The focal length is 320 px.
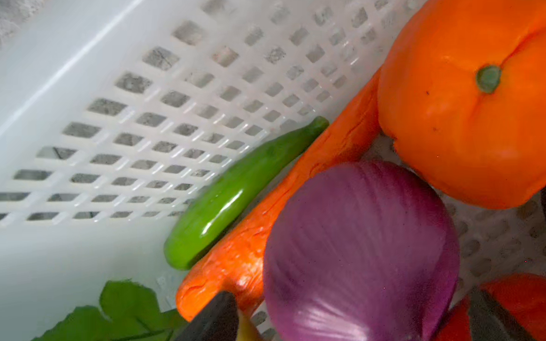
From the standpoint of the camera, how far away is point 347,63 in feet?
0.413

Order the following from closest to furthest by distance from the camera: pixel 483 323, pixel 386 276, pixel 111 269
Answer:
1. pixel 483 323
2. pixel 386 276
3. pixel 111 269

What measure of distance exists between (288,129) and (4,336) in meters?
0.118

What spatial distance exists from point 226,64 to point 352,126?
0.192 ft

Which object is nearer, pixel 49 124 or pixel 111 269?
pixel 49 124

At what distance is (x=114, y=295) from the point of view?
0.165 metres

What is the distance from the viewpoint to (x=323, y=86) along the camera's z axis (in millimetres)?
134

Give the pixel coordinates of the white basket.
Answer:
[131, 20]

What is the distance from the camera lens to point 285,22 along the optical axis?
9.6cm

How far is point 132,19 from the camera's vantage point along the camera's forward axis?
0.080 metres

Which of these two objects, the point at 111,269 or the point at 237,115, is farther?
the point at 111,269

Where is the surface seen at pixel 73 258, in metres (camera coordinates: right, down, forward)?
(-0.076, 0.031, 0.154)

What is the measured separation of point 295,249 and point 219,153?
0.188ft

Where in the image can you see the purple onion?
[355,264]

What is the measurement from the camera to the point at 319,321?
0.101m

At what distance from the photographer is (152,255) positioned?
0.590ft

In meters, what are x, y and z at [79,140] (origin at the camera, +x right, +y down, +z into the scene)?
(-0.053, -0.009, 0.106)

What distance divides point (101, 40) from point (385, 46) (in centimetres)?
9.8

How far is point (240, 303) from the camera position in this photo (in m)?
0.148
